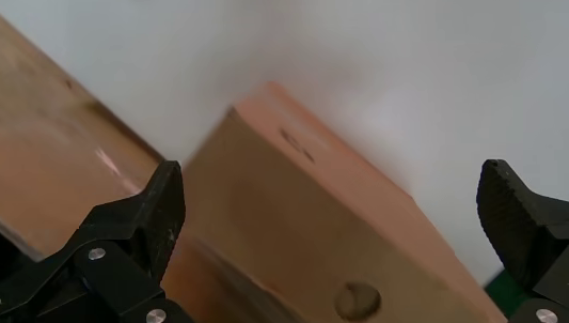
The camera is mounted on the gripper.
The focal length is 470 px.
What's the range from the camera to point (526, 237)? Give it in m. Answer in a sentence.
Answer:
From the lens, point (526, 237) is about 0.124 m away.
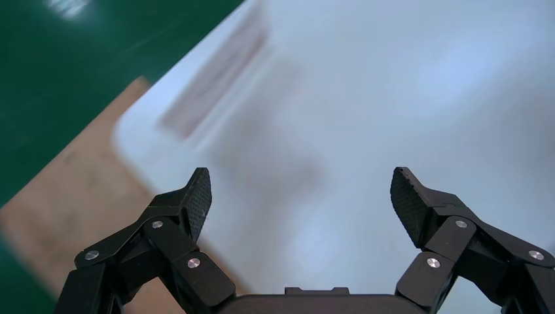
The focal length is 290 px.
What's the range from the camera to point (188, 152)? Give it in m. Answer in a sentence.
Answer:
From the lens, point (188, 152) is about 0.358 m away.
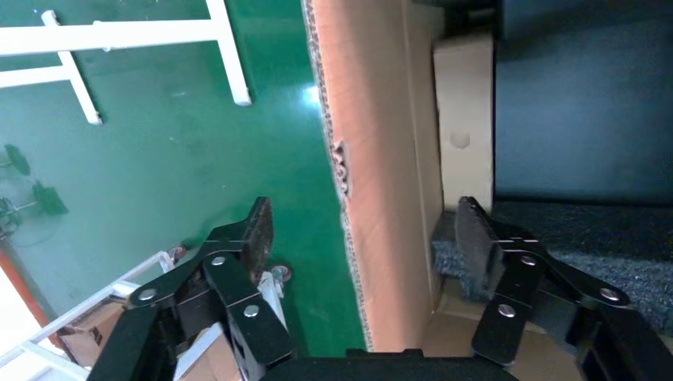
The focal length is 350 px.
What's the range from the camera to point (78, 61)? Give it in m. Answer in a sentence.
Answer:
From the lens, point (78, 61) is about 1.557 m away.
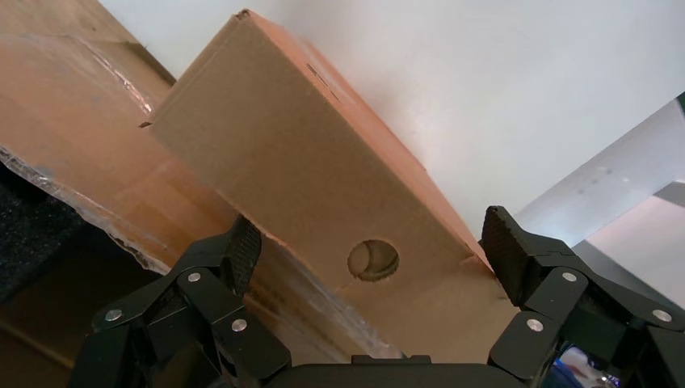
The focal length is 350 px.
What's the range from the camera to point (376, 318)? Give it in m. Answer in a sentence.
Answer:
From the lens, point (376, 318) is about 0.144 m away.
